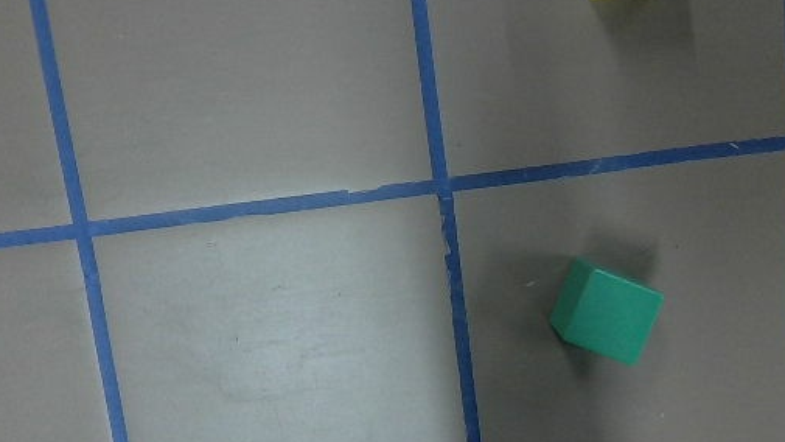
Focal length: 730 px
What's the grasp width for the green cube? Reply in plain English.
Around 5.9 cm across.

